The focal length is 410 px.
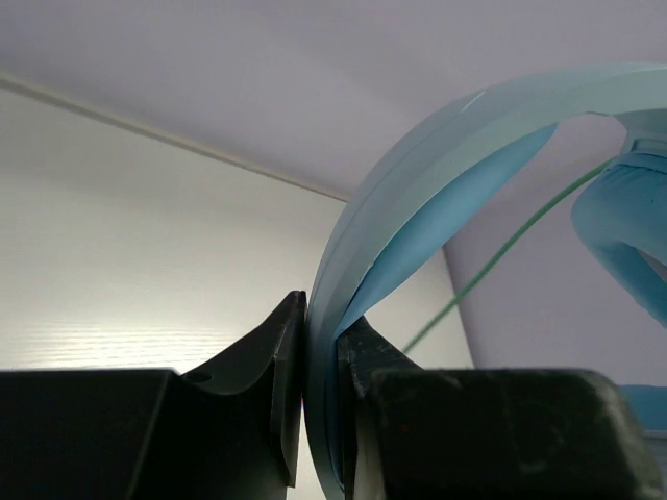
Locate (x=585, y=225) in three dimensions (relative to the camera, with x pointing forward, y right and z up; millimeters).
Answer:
(147, 91, 11)

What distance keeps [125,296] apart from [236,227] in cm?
18.9

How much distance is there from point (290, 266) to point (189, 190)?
185mm

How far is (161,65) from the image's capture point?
1.534ft

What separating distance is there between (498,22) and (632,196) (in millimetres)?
447

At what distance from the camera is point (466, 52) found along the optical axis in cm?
51.5

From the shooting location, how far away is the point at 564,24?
1.616ft

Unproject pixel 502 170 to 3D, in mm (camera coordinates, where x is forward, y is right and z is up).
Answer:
(111, 45, 23)

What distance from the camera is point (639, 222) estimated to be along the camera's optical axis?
12.7 centimetres

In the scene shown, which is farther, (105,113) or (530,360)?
(530,360)

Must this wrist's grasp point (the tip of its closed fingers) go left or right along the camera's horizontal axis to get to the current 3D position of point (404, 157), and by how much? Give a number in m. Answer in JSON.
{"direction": "right", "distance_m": 0.023}

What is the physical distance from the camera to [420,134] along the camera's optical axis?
0.351ft

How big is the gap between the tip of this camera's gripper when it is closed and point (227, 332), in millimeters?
402

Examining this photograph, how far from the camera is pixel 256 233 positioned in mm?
617

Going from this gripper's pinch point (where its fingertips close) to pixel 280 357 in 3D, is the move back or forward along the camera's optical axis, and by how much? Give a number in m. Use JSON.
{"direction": "back", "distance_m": 0.062}

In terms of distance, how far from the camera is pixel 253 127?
58.7 cm

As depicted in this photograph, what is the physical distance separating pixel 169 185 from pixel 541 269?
0.715 metres

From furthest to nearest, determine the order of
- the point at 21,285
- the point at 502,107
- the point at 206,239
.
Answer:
1. the point at 206,239
2. the point at 21,285
3. the point at 502,107

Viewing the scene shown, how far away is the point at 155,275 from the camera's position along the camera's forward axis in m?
0.484

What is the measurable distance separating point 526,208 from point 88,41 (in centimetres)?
81.7

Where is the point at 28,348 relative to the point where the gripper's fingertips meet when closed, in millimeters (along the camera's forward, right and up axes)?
(224, -279, -69)

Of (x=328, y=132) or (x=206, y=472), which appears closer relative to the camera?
(x=206, y=472)

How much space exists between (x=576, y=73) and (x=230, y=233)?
52.9cm

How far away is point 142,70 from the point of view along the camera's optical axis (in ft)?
1.546

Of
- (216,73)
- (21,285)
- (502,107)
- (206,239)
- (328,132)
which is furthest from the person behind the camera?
(328,132)

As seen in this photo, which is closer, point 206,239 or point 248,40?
point 248,40

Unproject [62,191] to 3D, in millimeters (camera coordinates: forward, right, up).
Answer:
(447, -304, 72)
